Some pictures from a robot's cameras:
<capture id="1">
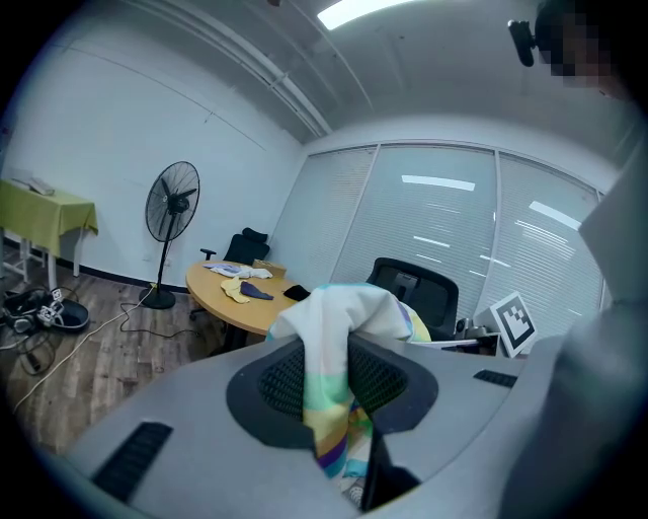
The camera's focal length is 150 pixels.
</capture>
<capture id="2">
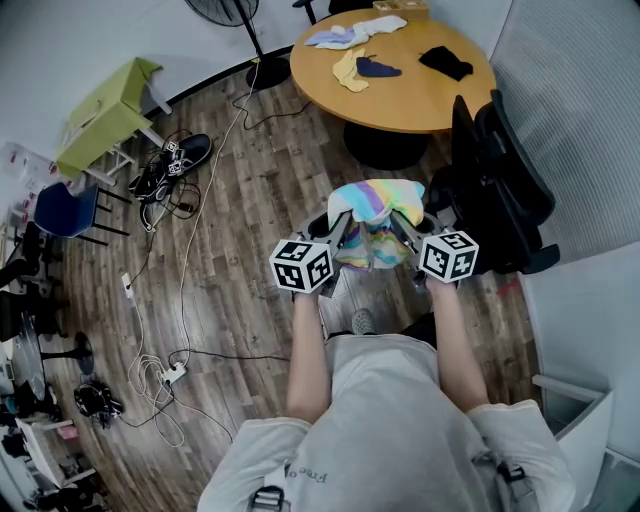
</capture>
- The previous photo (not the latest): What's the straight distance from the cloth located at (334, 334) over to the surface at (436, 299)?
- 42 cm or so.
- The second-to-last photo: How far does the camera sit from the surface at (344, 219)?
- The camera is 136 cm from the surface at (344, 219).
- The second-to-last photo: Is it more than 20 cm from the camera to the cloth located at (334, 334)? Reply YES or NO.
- NO.
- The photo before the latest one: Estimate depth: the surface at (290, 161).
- I'd say 201 cm.
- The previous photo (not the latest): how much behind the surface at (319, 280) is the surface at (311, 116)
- Roughly 21 cm.
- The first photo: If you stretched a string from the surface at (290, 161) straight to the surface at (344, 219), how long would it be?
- Around 144 cm.
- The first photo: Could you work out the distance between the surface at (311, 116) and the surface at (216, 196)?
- roughly 158 cm
